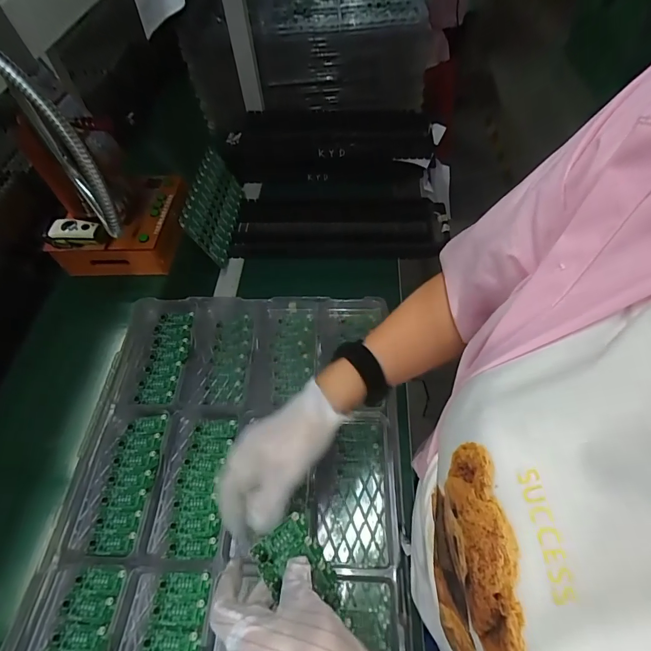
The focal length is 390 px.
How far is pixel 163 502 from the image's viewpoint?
47.4 cm

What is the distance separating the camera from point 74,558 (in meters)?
0.44

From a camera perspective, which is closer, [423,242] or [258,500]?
[258,500]

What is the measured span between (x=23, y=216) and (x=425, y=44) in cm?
97.9

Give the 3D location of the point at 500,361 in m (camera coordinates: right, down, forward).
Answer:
(0.101, 0.021, 0.228)

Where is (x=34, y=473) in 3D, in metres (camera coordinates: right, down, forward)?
(-0.536, 0.272, 0.723)

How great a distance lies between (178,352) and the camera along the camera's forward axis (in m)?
0.59

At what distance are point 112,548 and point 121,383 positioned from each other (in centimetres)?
21.8

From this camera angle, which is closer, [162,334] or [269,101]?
[162,334]

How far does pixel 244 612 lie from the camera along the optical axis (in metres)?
0.27

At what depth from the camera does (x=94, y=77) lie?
1.08m

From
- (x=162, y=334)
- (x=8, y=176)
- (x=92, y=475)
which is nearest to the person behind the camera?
(x=92, y=475)

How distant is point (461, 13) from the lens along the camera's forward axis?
2026 millimetres

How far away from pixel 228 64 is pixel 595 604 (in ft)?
3.36

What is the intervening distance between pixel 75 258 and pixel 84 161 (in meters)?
0.54

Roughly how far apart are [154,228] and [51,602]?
58.3 centimetres

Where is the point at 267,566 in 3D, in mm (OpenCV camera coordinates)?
(-46, 191, 310)

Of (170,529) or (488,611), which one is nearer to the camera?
(488,611)

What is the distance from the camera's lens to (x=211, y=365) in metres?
0.58

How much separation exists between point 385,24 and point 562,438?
3.429 ft

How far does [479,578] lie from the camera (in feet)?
0.62

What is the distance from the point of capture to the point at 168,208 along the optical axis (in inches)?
31.00

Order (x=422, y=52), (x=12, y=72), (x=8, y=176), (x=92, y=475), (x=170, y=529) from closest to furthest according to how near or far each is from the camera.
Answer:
(x=12, y=72)
(x=170, y=529)
(x=92, y=475)
(x=8, y=176)
(x=422, y=52)
